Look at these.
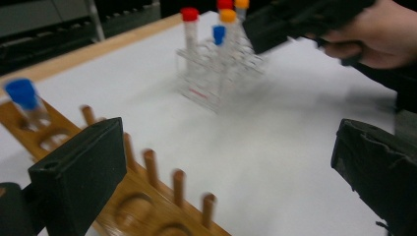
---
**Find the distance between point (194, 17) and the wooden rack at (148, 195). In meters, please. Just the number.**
0.219

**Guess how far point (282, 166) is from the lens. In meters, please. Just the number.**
0.256

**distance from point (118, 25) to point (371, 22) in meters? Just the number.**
2.286

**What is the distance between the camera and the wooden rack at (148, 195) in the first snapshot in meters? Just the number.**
0.132

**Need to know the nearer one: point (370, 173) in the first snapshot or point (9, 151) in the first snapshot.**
point (370, 173) in the first snapshot

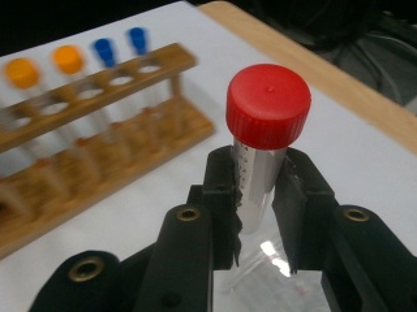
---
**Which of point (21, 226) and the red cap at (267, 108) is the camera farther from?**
point (21, 226)

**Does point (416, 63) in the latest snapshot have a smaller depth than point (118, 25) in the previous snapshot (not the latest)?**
Yes

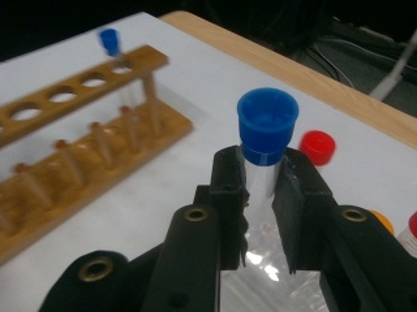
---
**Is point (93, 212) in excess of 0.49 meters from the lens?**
No

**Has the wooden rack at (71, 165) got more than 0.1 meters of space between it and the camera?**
Yes

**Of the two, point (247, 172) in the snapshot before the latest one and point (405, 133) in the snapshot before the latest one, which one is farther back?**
point (405, 133) in the snapshot before the latest one

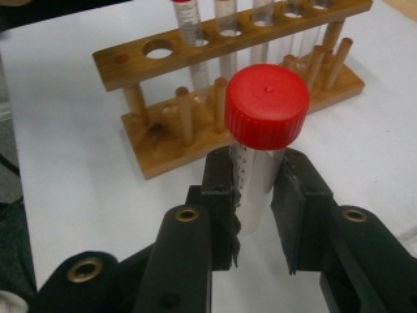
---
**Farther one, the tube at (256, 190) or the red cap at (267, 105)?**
tube

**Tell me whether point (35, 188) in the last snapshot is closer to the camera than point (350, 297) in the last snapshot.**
No

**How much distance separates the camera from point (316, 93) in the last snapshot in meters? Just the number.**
0.276

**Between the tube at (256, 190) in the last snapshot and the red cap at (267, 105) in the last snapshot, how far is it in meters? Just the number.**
0.036

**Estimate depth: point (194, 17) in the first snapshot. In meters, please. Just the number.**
0.264

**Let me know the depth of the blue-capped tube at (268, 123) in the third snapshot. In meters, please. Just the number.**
0.068

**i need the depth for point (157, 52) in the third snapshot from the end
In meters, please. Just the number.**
0.285

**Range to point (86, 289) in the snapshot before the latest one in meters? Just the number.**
0.051

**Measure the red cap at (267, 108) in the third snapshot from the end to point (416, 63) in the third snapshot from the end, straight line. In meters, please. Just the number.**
1.937

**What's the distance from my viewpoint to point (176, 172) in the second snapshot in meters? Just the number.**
0.303

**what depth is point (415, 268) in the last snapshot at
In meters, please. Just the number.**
0.051

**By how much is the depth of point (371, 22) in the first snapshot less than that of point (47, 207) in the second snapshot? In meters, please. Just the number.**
0.043

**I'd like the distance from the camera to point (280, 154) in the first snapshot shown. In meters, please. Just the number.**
0.269

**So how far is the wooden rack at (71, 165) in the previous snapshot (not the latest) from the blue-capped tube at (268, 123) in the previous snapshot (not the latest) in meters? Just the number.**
0.216

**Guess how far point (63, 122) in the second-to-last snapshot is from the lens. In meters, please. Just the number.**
0.350

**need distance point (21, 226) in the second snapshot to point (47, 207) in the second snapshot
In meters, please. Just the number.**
0.024

